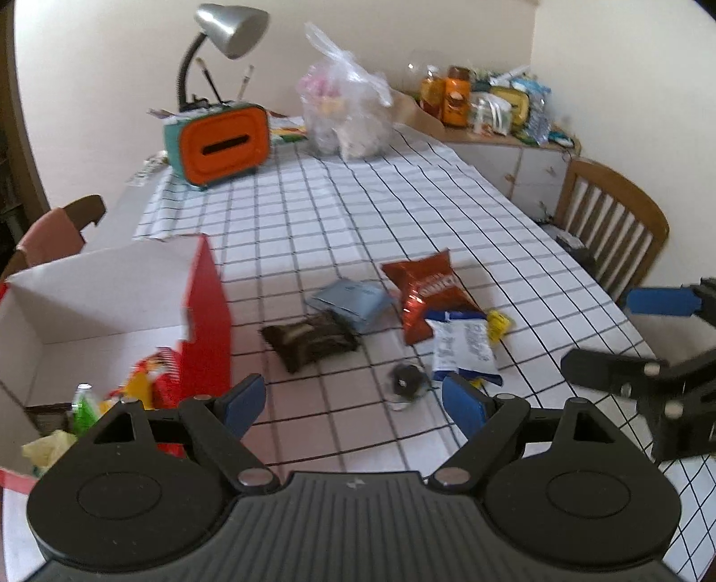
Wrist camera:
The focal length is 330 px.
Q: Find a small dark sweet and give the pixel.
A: (405, 381)
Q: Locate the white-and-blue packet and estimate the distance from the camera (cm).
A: (463, 347), 28 cm
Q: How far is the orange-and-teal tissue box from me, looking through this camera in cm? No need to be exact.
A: It's 54 cm away.
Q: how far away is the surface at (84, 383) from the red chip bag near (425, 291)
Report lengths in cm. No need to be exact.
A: About 38 cm apart.
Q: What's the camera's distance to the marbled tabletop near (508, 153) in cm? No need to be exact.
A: This photo doesn't show any marbled tabletop.
